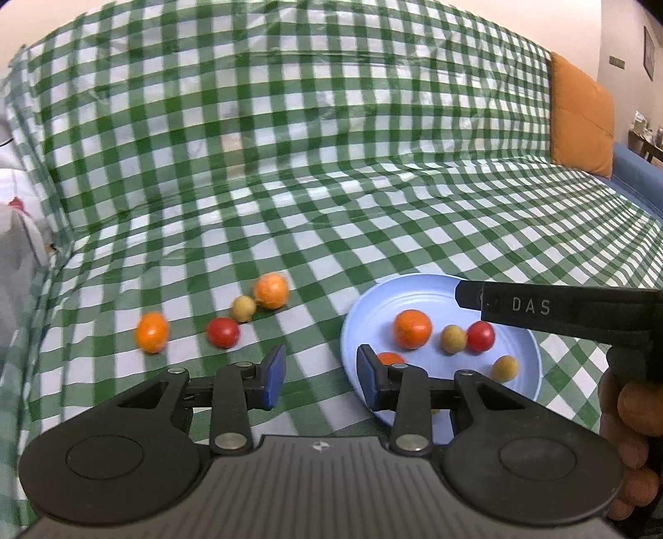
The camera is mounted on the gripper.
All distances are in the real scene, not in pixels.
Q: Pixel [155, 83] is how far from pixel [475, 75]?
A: 73.3 cm
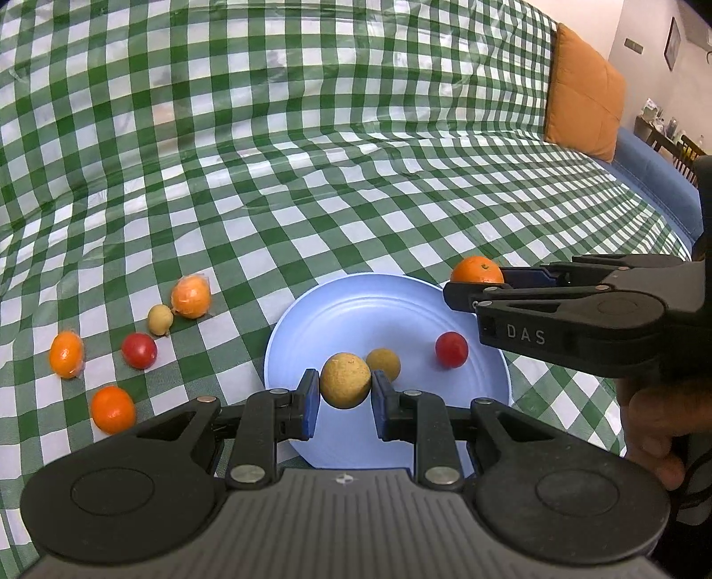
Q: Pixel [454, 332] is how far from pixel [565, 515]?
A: 24.3 cm
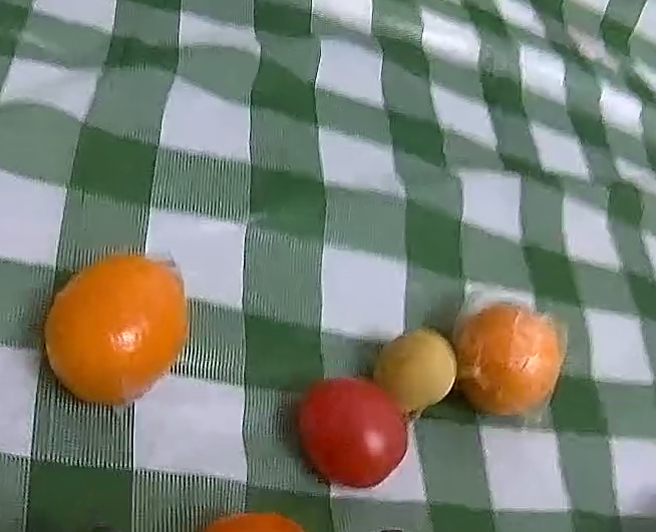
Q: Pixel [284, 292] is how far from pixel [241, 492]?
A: 7.3 cm
